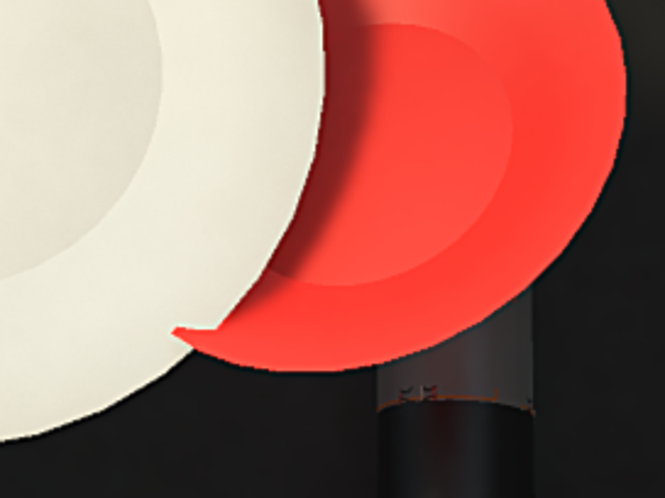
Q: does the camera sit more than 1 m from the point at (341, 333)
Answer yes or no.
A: No.
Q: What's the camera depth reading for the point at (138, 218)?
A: 0.605 m.
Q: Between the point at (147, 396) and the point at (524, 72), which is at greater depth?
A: The point at (147, 396).
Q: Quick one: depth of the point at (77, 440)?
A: 0.739 m.
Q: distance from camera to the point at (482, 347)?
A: 0.702 m.
